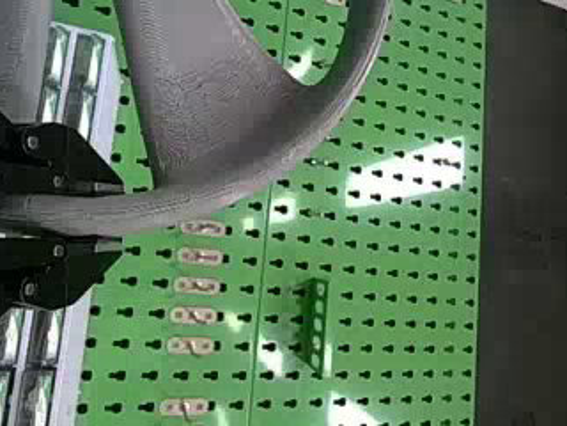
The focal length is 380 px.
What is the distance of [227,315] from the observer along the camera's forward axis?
2.182 feet

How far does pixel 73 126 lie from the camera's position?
475mm

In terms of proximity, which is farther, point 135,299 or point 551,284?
point 551,284

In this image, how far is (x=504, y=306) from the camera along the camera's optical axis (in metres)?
0.956

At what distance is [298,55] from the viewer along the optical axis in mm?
755

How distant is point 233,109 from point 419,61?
792 mm

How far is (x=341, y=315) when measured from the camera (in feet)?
2.410

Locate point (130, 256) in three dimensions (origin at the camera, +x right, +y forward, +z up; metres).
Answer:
(-0.252, 0.624, -0.072)

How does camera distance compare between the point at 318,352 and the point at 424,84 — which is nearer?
the point at 318,352

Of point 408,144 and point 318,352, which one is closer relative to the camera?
point 318,352

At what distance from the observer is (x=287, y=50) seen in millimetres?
748

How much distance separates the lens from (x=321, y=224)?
29.09 inches

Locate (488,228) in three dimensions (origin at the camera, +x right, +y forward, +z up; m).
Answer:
(0.510, 0.959, -0.038)

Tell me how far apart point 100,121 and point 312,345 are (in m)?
0.494

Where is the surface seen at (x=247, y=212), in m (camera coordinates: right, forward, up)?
(-0.066, 0.693, 0.002)

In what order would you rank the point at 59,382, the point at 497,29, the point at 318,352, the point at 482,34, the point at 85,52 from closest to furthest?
1. the point at 59,382
2. the point at 85,52
3. the point at 318,352
4. the point at 482,34
5. the point at 497,29

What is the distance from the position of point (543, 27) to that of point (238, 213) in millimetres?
1018

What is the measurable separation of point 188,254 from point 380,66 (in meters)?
0.554

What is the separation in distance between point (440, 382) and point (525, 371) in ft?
1.084

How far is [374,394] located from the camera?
74.2 centimetres

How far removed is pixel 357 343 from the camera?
740mm

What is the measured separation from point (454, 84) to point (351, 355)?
63.8cm

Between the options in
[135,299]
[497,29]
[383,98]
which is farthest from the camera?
[497,29]
